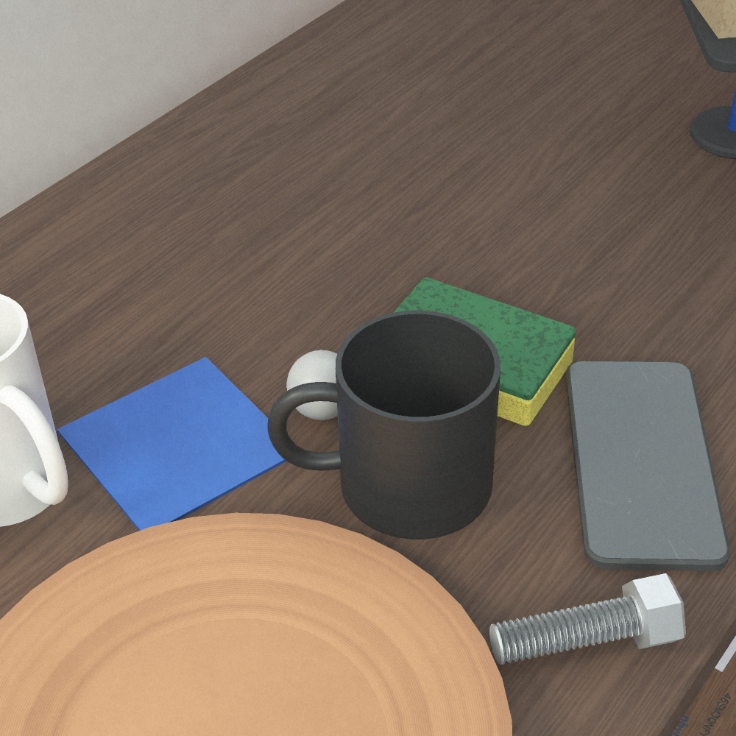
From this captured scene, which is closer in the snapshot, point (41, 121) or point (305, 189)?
point (305, 189)

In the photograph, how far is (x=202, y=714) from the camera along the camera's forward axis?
0.606 m

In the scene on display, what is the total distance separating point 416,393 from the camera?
725mm

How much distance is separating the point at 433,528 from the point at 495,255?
9.70 inches

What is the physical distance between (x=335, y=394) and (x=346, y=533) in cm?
7.1

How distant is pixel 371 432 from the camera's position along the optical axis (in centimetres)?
64.3

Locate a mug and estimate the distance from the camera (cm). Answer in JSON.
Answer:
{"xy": [15, 439], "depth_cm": 66.4}

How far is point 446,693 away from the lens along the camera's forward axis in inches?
23.66

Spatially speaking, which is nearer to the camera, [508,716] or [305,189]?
[508,716]

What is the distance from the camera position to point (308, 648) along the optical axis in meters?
0.632

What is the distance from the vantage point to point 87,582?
2.124ft

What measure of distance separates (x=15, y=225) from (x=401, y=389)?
333 millimetres

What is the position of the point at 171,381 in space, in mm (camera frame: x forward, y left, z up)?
(775, 117, -8)

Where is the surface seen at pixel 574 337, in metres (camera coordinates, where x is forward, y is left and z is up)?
(0.773, -0.122, 0.018)

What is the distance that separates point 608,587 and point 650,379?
0.151 metres

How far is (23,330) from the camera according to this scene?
2.128 feet

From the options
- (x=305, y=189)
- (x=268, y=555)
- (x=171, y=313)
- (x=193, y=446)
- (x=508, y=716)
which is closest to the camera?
(x=508, y=716)

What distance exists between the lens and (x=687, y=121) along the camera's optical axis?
3.219ft
